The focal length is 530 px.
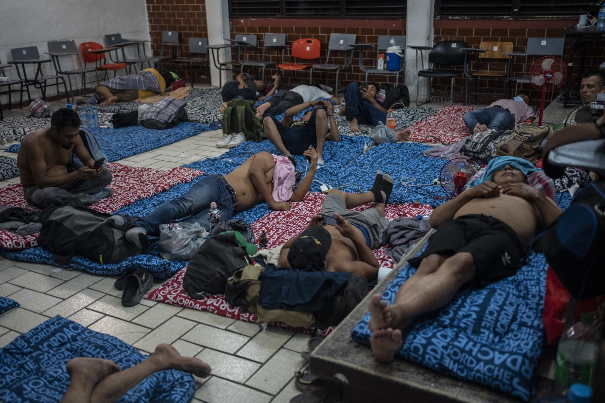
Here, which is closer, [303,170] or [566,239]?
[566,239]

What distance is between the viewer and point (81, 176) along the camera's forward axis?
4.81 meters

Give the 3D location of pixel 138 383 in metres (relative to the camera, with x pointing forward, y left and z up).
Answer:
(2.50, 0.77, -0.85)

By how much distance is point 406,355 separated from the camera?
2.30 m

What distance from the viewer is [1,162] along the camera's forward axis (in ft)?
20.4

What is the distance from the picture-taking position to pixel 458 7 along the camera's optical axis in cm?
894

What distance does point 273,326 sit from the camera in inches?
122

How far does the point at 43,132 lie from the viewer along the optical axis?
15.3 ft

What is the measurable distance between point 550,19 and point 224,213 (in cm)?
663

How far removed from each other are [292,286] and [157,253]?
145 cm

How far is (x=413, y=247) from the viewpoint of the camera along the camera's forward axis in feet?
10.8

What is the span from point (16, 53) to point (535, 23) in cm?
875

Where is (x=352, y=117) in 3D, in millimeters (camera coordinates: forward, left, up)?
(7492, -702, 1179)

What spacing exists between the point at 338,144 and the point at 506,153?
2.21m

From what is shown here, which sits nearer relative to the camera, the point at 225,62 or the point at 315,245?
the point at 315,245

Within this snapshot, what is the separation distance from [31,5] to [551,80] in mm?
8927

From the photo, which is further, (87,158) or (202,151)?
(202,151)

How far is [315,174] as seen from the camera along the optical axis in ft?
18.5

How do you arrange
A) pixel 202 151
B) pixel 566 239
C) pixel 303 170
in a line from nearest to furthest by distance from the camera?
pixel 566 239 → pixel 303 170 → pixel 202 151

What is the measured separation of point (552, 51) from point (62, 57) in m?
8.86

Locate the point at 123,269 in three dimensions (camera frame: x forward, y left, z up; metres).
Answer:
(3.71, 1.25, -0.47)

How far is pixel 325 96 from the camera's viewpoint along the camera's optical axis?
8.73 metres

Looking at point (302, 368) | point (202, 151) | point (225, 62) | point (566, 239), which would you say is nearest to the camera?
point (566, 239)
